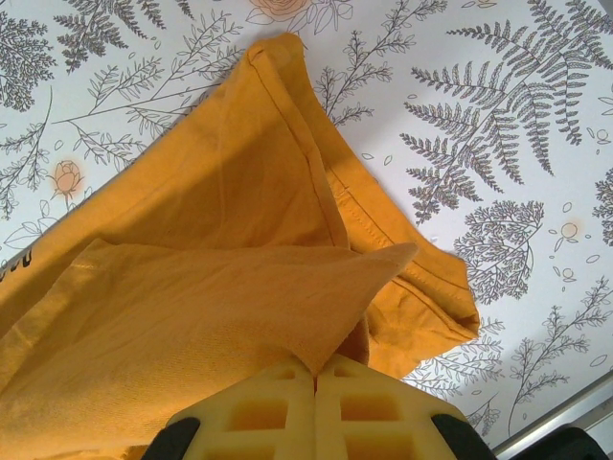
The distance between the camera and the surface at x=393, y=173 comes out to 0.222 meters.
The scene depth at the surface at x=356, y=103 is 0.219 meters.
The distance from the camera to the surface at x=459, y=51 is 0.214 meters.
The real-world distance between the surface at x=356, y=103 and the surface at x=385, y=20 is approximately 0.049 meters.
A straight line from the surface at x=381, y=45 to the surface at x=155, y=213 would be 0.167 meters long.
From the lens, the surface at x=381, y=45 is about 0.216 meters away.
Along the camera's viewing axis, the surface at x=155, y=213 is 0.226 meters out.
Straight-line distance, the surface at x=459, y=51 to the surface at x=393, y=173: 0.079 meters.
